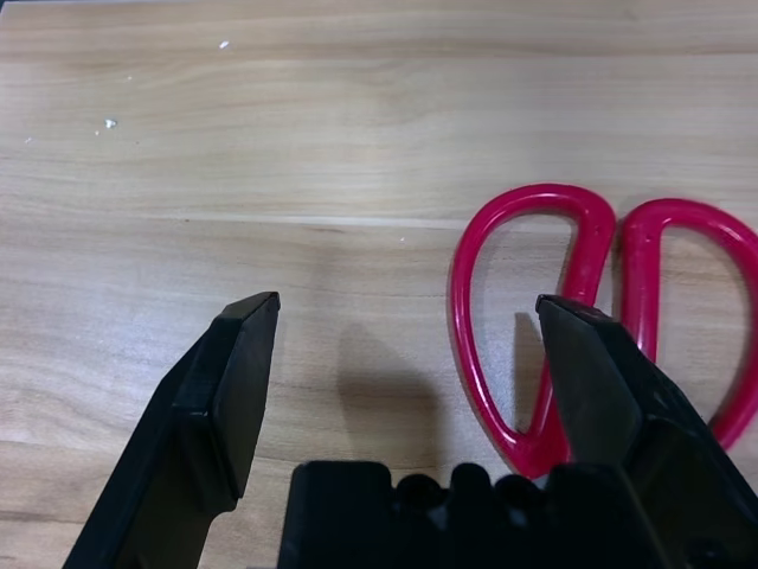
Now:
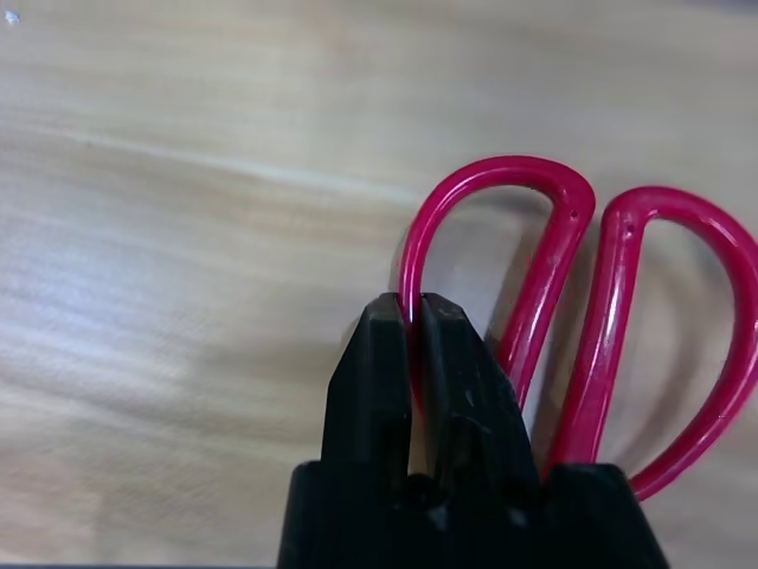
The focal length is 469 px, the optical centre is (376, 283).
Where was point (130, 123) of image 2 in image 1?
[219, 197]
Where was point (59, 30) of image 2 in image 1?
[150, 126]
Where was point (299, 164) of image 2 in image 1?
[372, 210]
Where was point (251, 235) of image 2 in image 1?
[340, 282]
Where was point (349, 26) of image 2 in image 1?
[398, 74]
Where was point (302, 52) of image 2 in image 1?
[359, 106]
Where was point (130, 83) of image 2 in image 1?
[214, 161]
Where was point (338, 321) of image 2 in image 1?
[431, 351]
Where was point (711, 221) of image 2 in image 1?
moved
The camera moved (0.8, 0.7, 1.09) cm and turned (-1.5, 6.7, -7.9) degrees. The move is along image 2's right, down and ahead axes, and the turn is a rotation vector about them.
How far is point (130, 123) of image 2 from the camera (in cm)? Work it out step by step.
In image 1: (219, 197)
Lens distortion: small
Corrected for the turn = (219, 197) rotated by (1.5, -6.7, 7.9) degrees = (169, 154)
Disparity in x = 169 - 130 = 39 px
Pixels from centre = 169 - 376 = -207 px
Depth = (focal length * move right - pixels from centre * move ahead) / disparity = (469 * 0.8 - (-207) * 1.09) / 39 = (375.2 - (-225.63)) / 39 = 600.83 / 39 = 15.4 cm
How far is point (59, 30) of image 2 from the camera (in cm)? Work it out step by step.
In image 1: (150, 126)
Lens distortion: small
Corrected for the turn = (150, 126) rotated by (1.5, -6.7, 7.9) degrees = (103, 66)
Disparity in x = 103 - 59 = 44 px
Pixels from centre = 103 - 376 = -273 px
Depth = (focal length * move right - pixels from centre * move ahead) / disparity = (469 * 0.8 - (-273) * 1.09) / 44 = (375.2 - (-297.57)) / 44 = 672.77 / 44 = 15.3 cm
